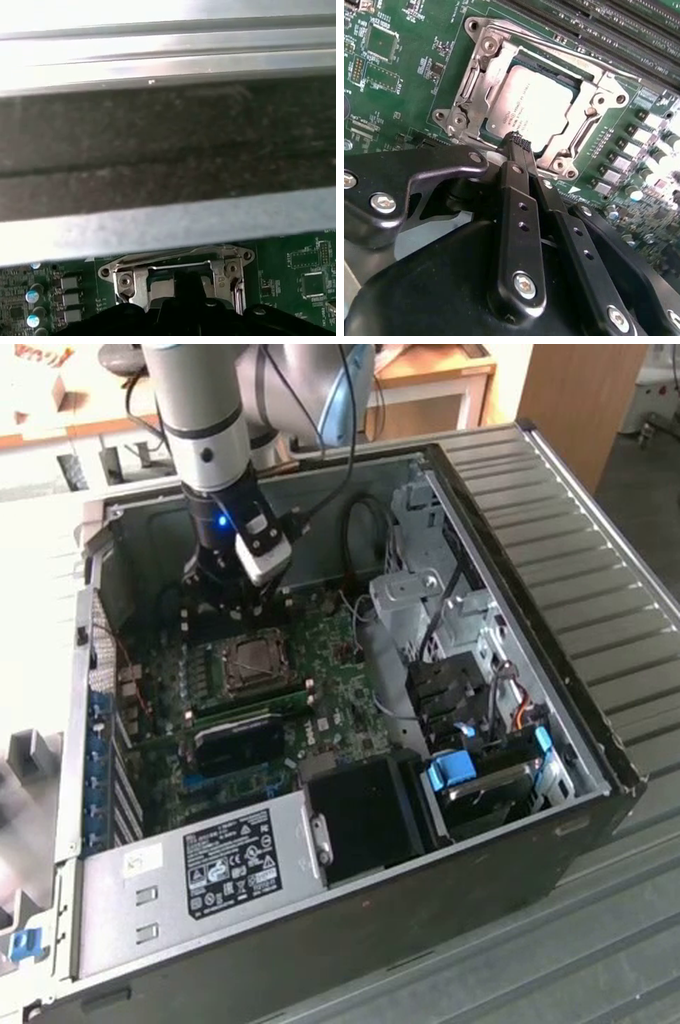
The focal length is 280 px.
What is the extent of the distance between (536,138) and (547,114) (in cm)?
1.6

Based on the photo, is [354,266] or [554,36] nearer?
[354,266]

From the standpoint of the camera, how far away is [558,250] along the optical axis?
0.303ft

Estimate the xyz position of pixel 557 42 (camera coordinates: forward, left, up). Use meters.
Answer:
(0.152, -0.025, 0.068)

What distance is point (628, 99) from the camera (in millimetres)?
167

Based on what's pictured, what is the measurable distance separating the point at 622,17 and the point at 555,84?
0.151 ft

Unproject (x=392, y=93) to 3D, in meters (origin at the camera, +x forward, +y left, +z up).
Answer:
(0.165, 0.073, 0.046)

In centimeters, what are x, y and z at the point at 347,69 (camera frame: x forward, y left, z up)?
(15.8, 9.8, 6.0)

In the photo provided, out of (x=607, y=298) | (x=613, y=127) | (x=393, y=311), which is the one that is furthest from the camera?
(x=613, y=127)

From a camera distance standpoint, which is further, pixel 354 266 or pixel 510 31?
pixel 510 31

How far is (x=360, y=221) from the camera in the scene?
6.5cm

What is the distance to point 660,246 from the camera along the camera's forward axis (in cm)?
22.0

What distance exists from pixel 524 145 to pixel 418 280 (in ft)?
0.356

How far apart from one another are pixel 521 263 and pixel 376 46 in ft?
0.488

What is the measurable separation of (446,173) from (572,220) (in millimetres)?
49

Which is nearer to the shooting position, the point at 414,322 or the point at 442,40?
the point at 414,322

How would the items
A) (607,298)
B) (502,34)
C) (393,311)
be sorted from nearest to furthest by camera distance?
(393,311) → (607,298) → (502,34)

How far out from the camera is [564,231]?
0.095 metres

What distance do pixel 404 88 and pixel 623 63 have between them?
0.127 meters

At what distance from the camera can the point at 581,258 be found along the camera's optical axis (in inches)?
3.29

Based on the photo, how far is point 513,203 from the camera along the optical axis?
0.094 metres

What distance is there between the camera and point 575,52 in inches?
6.06

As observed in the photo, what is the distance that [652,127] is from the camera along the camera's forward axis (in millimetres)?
170
